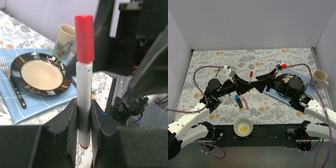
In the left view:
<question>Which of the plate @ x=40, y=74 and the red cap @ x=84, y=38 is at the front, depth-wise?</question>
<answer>red cap</answer>
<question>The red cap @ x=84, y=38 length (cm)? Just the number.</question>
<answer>3.0</answer>
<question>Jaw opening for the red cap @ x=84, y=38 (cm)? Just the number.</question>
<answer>1.2</answer>
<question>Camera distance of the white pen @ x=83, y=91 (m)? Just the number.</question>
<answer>0.108</answer>
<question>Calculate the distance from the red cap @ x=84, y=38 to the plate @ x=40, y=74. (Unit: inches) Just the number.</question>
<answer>18.5</answer>
